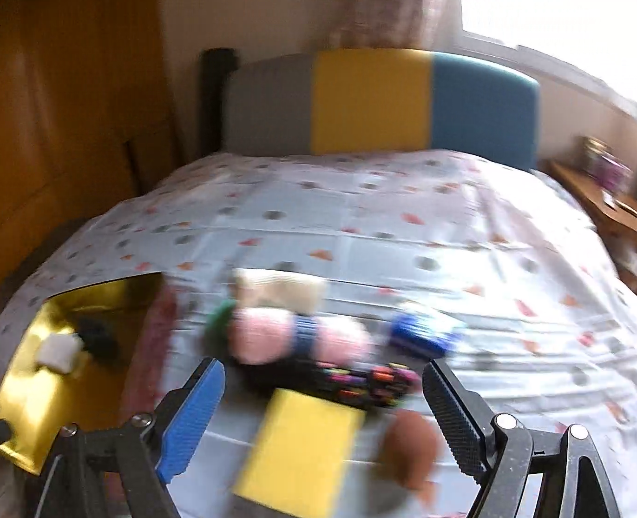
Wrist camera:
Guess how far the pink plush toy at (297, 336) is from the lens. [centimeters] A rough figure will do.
25 cm

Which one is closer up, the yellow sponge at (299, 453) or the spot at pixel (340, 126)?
the yellow sponge at (299, 453)

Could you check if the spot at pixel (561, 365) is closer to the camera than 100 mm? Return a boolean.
false

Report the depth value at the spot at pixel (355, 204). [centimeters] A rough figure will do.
56 cm

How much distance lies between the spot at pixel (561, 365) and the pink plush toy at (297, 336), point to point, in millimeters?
316 mm

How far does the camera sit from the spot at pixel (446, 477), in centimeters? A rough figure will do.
17 cm

